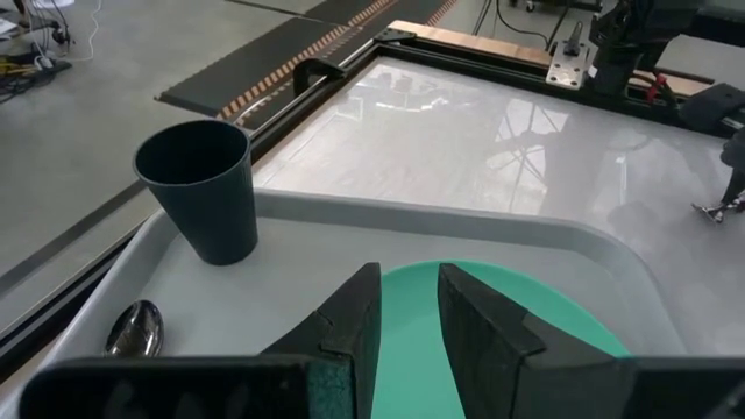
- If you cropped rows off the top of the photo one at a time, which of the cup seen at 201,191 or the all-metal spoon seen at 135,332 would disappear first?
- The cup.
- If this picture were projected onto a screen, which side would the all-metal spoon seen at 135,332 be on for the audience in front: right or left?
- Left.
- Scanning the photo bottom row first and moving up, which gets encountered earlier, the cup seen at 201,191 or the all-metal spoon seen at 135,332?
- The all-metal spoon.
